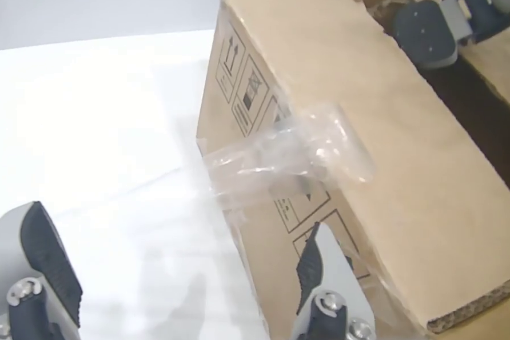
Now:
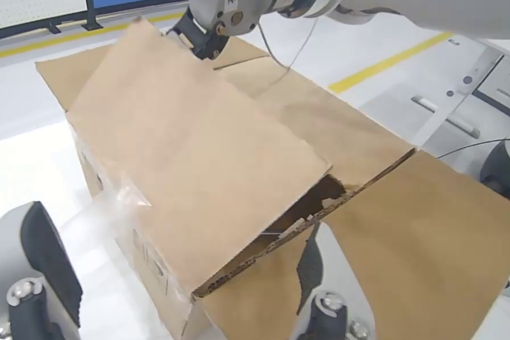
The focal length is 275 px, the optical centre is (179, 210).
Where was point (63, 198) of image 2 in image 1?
[159, 126]
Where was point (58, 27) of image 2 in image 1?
out of view
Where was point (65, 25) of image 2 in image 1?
out of view
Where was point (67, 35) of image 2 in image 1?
out of view
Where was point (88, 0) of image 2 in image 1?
out of view
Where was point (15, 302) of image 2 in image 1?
on the gripper
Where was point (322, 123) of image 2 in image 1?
out of view
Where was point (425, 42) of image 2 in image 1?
out of view
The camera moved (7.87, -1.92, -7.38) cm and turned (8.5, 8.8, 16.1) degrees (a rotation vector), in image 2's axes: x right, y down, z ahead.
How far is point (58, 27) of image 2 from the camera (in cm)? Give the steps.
Same point in image 1: out of view, so can't triangulate
Depth by eye ≈ 208.9 cm
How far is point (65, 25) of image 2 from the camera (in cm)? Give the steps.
Same point in image 1: out of view, so can't triangulate
Depth by eye ≈ 208.6 cm
